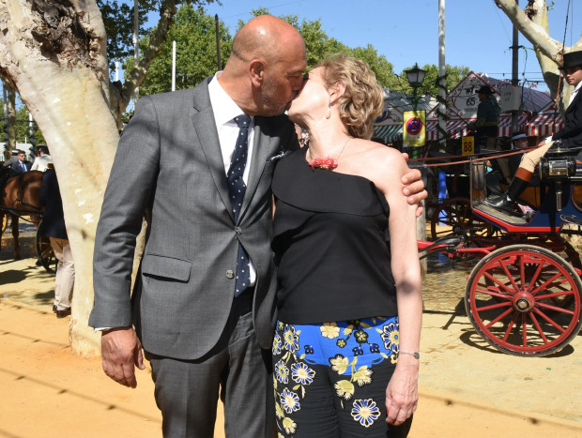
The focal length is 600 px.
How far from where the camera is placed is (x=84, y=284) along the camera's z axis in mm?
5594

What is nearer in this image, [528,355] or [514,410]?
[514,410]

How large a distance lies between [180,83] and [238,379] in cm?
5199

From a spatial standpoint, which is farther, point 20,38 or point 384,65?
point 384,65

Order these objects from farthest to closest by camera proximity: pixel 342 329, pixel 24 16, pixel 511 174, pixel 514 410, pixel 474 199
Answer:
1. pixel 511 174
2. pixel 474 199
3. pixel 24 16
4. pixel 514 410
5. pixel 342 329

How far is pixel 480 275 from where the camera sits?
556 cm

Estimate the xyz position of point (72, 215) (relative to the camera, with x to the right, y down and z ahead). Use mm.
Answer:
(-1952, -34, 5406)

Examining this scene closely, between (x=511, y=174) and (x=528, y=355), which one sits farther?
(x=511, y=174)

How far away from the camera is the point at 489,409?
4273 mm

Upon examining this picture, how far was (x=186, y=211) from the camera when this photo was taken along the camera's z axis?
2.20 metres

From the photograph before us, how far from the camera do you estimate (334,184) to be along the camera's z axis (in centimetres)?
220

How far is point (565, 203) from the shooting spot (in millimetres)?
5660

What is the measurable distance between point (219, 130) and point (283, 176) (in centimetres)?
31

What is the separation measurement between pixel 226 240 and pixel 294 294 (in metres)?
0.32

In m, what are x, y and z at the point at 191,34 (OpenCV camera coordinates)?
(-8.46, -15.65, 51.16)

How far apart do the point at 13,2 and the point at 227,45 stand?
47.7 m

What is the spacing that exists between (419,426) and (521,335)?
8.38 feet

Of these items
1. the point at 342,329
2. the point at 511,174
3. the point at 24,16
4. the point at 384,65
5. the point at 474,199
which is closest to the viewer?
the point at 342,329

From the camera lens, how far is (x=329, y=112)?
7.63 ft

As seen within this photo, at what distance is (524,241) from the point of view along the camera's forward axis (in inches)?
240

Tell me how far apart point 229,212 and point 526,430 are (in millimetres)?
2818

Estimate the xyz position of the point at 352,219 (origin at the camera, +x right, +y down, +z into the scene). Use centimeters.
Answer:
(22, 0, 212)

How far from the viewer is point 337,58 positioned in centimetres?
234
